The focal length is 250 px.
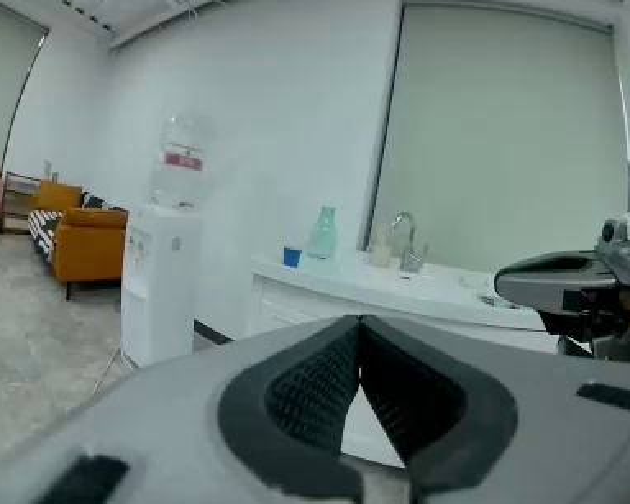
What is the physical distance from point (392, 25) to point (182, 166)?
4.762 ft

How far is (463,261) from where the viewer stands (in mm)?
1162

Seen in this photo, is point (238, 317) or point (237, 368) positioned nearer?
point (237, 368)

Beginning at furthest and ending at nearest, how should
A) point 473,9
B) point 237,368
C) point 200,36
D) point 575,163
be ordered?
point 200,36, point 473,9, point 575,163, point 237,368

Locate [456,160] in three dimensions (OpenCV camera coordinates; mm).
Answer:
(756, -472, 1117)

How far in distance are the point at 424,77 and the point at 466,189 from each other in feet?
2.41

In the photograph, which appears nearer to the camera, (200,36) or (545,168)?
(545,168)

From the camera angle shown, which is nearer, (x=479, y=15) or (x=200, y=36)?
(x=479, y=15)

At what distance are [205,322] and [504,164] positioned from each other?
208.7cm

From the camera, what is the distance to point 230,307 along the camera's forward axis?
158.9 centimetres

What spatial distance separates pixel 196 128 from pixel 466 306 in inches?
52.78

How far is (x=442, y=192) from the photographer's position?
1.17 metres

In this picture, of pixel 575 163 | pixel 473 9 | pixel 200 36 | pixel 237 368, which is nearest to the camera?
pixel 237 368

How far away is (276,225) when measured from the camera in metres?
1.41

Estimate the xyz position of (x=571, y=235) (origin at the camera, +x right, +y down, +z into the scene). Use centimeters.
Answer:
(134.5, -0.9, 90.8)

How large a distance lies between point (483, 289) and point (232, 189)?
146.3cm

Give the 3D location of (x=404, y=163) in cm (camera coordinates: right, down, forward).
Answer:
(48.6, -47.8, 122.9)

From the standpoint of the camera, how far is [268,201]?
142.1 centimetres

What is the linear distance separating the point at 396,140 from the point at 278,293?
1029 mm

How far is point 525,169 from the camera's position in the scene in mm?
971

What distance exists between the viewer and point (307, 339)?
9.6 centimetres

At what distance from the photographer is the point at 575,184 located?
2.834ft

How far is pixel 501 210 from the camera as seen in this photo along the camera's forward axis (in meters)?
1.05
